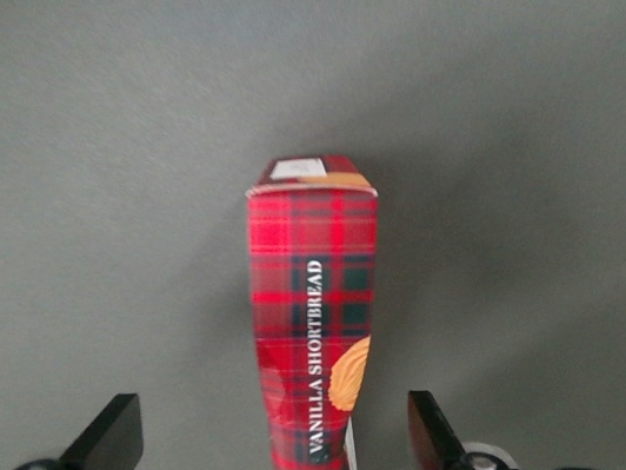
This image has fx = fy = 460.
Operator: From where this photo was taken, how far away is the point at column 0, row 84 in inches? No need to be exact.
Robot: approx. 8 in
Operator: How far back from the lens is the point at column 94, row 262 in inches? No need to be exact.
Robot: approx. 9 in
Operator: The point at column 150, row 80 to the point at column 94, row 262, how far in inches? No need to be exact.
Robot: approx. 4 in
